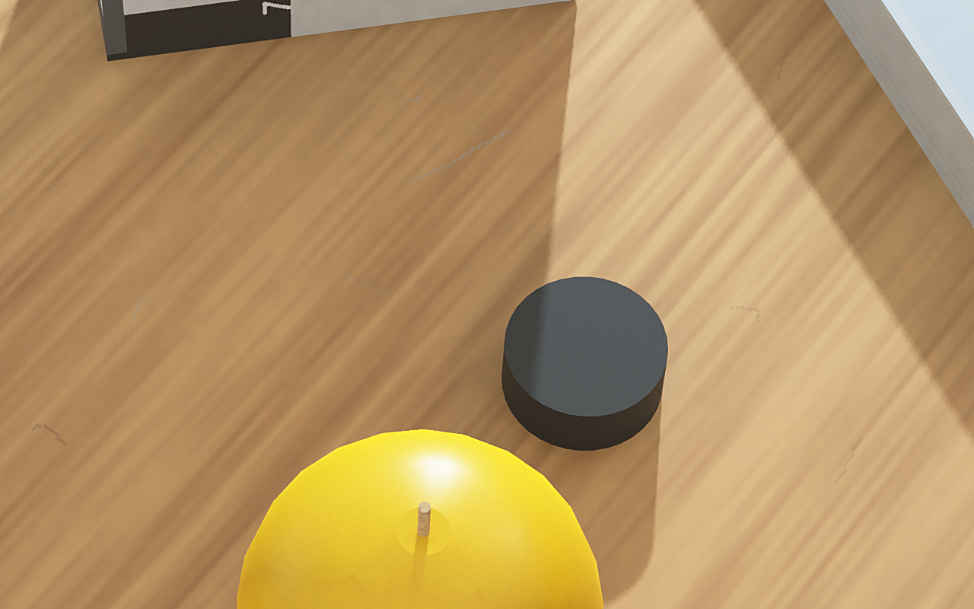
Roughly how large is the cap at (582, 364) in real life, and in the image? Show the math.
Real size ≈ 4.0 cm
Edge pixels: (571, 449), (595, 278)
Size in the image = sqrt((595 - 571)^2 + (449 - 278)^2) = 173 px
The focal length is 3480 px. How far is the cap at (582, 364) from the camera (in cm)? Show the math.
Depth = focal length * real size / size in the image = 3480 * 4.0 / 173 = 80.5 cm
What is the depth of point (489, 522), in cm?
70.8
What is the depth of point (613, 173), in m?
0.839
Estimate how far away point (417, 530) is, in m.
0.704
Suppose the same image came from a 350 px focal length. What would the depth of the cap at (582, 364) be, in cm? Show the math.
Depth = focal length * real size / size in the image = 350 * 4.0 / 173 = 8.1 cm
